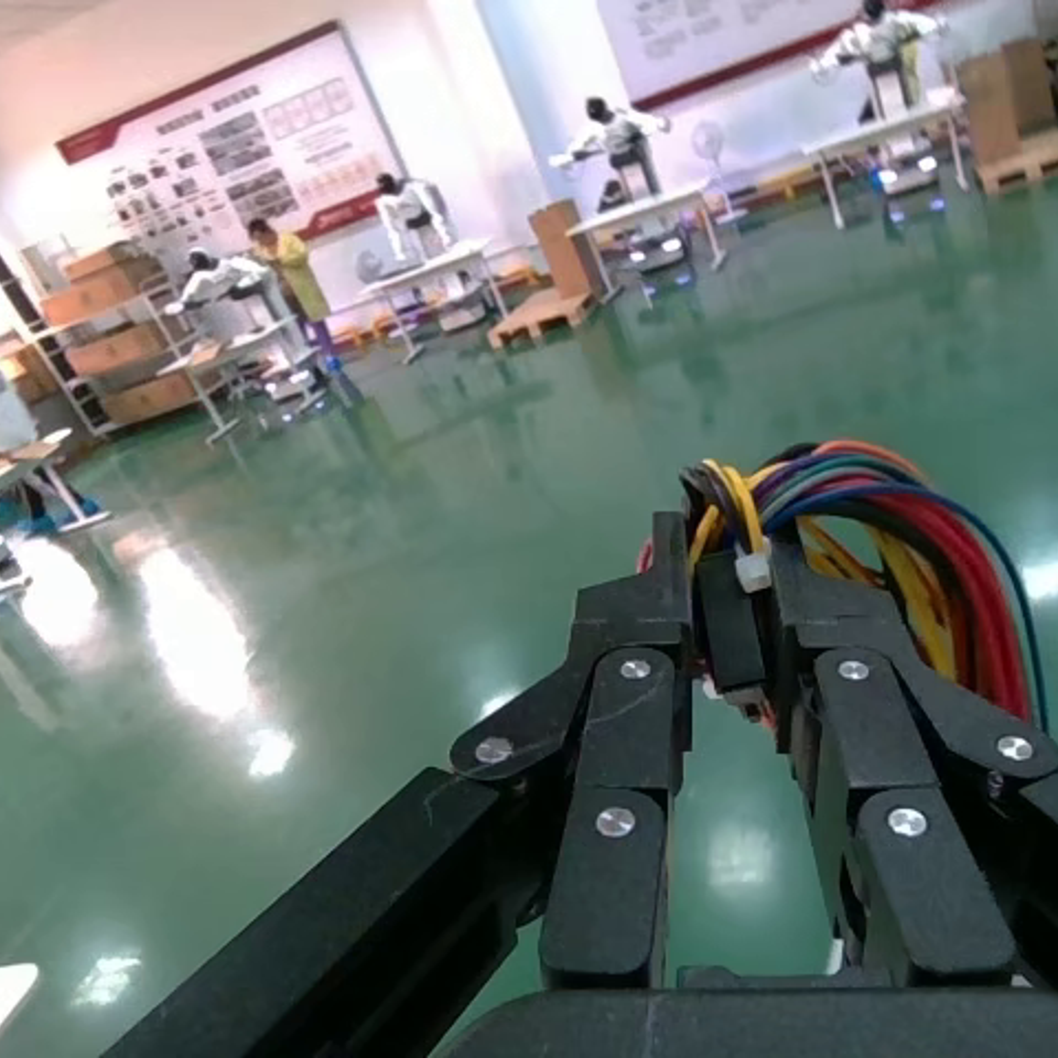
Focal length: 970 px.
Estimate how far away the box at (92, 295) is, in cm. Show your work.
Actual size ≈ 125.0 cm
Edge pixels: (47, 318), (158, 263)
Apparent size = √((158 - 47)² + (318 - 263)²) = 124 px
Distance = focal length · actual size / apparent size = 970 · 125.0 / 124 = 977.8 cm
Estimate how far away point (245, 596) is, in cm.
506.5
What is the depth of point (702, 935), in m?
2.172
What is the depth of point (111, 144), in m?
8.737
